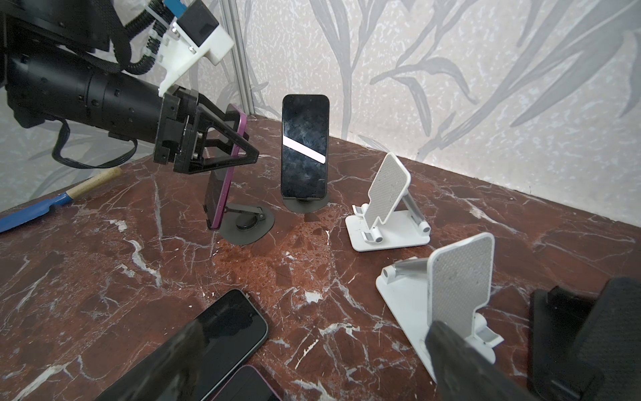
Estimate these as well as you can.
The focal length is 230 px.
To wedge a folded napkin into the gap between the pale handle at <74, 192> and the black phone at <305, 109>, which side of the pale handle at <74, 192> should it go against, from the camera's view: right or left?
Right
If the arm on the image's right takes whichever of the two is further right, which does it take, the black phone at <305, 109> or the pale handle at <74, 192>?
The black phone
